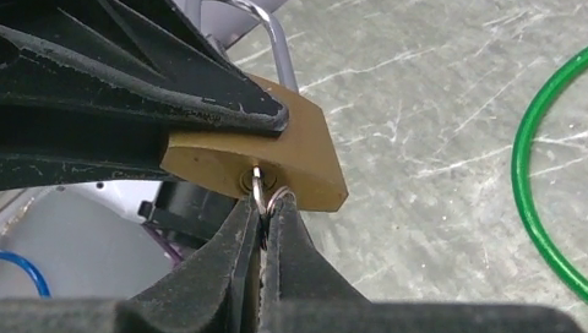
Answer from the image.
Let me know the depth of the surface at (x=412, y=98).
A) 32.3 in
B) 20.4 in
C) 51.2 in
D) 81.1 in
B
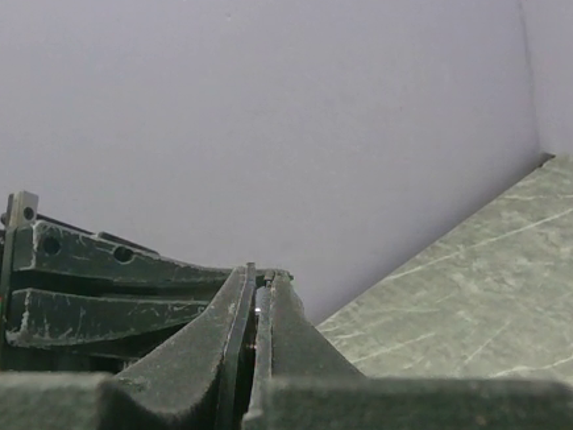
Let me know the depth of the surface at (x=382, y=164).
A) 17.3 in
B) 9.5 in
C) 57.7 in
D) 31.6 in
D
